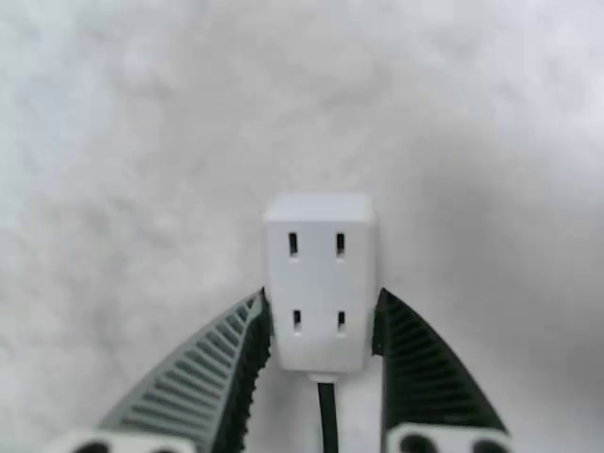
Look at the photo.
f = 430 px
**Question:** the depth at the spot at (43, 119)? In inches, please.
**Answer:** 5.4

**Question:** Find the distance between the spot at (579, 356) and the camera. In inches, please.
**Answer:** 5.2

**Question:** Which is further off, the spot at (244, 398) or the spot at (216, 264)?
**Answer:** spot at (216, 264)

**Question:** What is the depth value of the spot at (578, 380)? In inches, please.
**Answer:** 5.2

**Question:** Please report the distance between the lens and the spot at (137, 149). In inches, please.
**Answer:** 5.4

